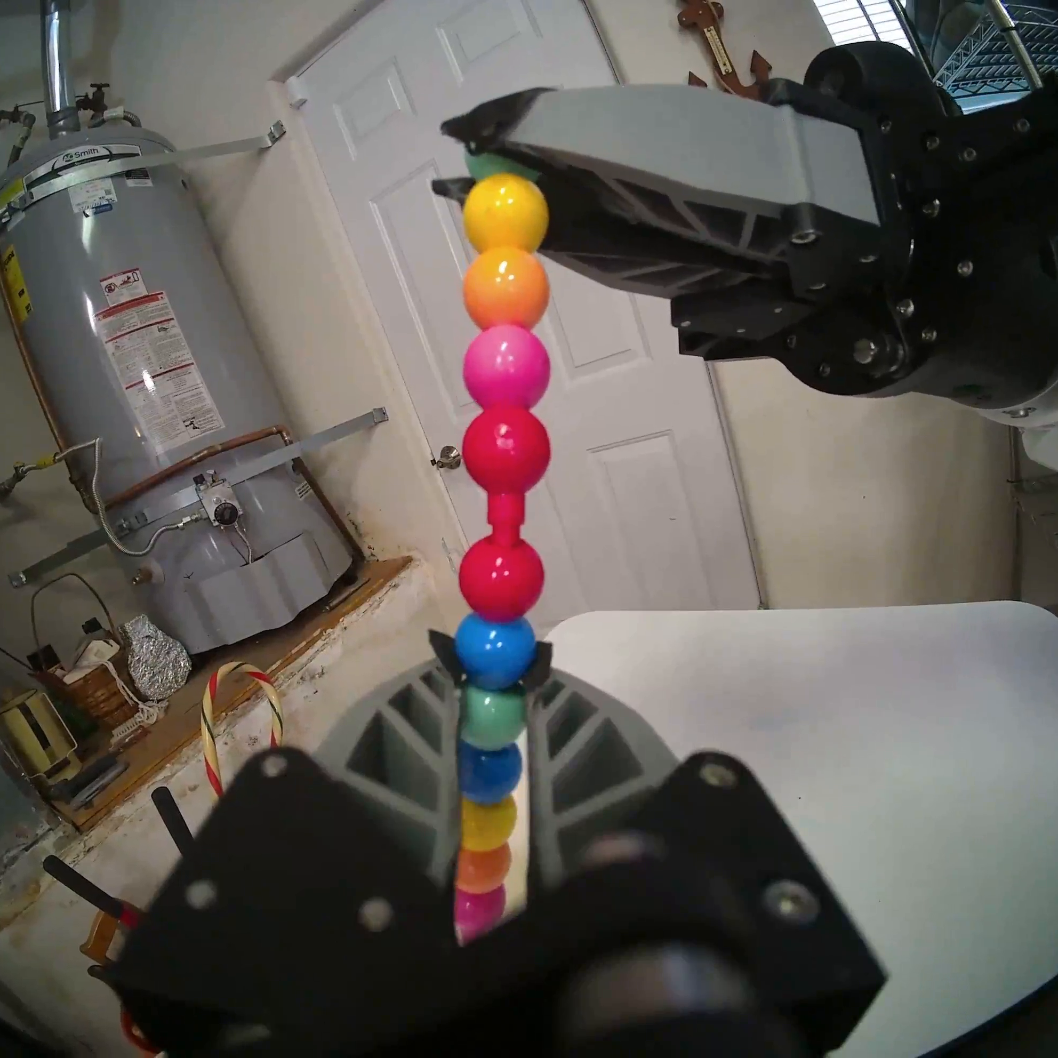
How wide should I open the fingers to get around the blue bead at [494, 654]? 1.9 centimetres
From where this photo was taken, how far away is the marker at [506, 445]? 11.4 centimetres
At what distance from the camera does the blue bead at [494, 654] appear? 12.0 centimetres
